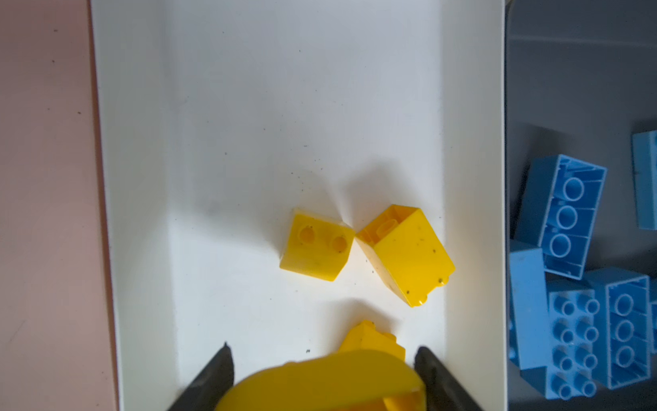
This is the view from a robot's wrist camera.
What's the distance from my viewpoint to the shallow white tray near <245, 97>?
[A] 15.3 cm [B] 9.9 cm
A
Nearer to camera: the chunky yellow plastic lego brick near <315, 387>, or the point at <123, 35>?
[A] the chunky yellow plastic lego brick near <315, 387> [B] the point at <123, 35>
A
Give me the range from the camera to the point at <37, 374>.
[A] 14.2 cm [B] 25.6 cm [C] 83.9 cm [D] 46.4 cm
A
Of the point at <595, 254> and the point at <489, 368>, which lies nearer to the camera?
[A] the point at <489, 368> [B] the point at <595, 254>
A
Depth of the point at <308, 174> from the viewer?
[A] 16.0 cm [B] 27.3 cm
A
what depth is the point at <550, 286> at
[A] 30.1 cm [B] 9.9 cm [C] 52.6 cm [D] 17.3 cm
D
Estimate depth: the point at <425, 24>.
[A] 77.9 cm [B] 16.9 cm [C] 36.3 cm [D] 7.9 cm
B
